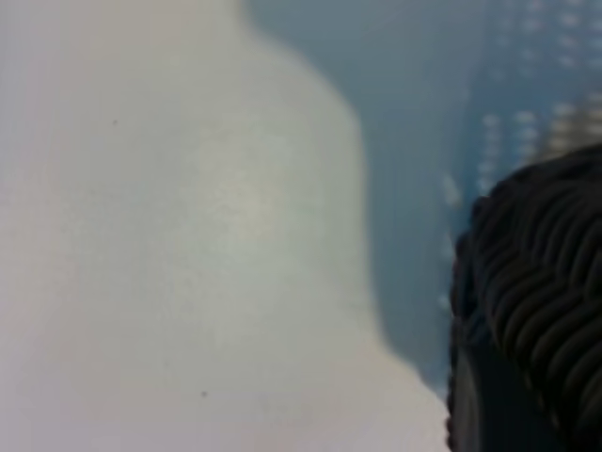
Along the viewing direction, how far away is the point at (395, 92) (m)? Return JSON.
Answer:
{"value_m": 0.157}
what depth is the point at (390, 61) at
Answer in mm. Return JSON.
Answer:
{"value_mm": 152}
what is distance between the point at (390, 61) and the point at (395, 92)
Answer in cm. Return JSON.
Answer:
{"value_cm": 1.0}
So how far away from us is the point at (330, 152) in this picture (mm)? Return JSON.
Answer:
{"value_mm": 166}
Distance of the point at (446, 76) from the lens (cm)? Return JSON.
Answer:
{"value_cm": 15.7}
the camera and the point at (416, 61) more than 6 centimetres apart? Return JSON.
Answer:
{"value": true}
